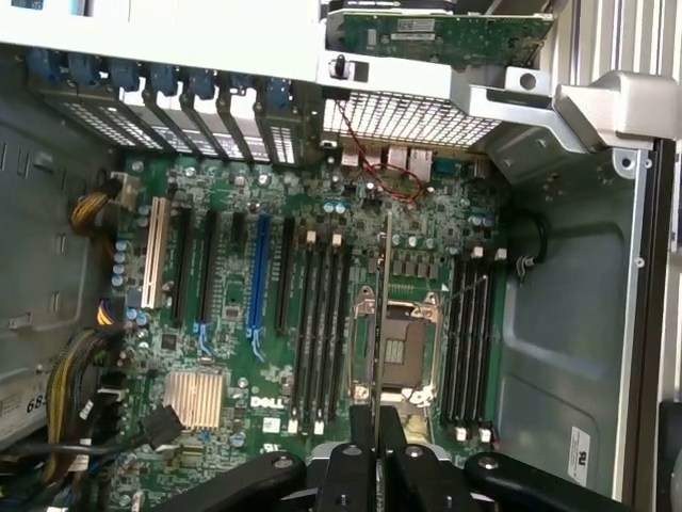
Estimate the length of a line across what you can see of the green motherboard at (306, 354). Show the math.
True size ≈ 23.9 cm
Opposite edges: (305, 456), (310, 168)
Size in pixels = √((310 - 305)² + (456 - 168)²) = 288 px
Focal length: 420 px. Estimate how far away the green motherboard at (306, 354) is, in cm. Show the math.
Depth = focal length × true size / size in pixels = 420 × 23.9 / 288 = 34.9 cm
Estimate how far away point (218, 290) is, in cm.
34.3
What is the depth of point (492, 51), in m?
0.321
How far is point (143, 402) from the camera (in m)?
0.336
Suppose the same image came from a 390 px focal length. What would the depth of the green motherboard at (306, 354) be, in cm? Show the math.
Depth = focal length × true size / size in pixels = 390 × 23.9 / 288 = 32.4 cm
